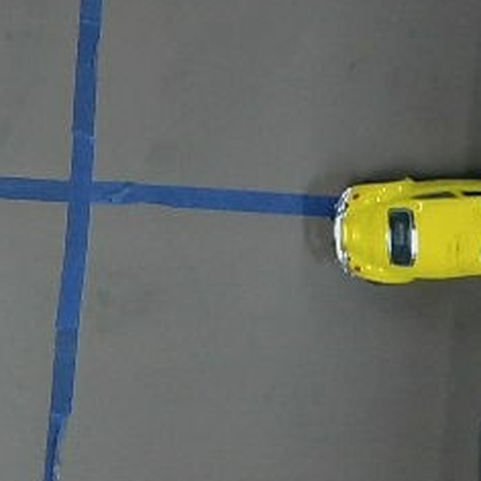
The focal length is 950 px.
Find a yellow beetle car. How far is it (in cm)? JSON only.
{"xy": [404, 231], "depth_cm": 41.8}
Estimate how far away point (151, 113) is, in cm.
43.6
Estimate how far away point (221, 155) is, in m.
0.441
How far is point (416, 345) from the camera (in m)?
0.456
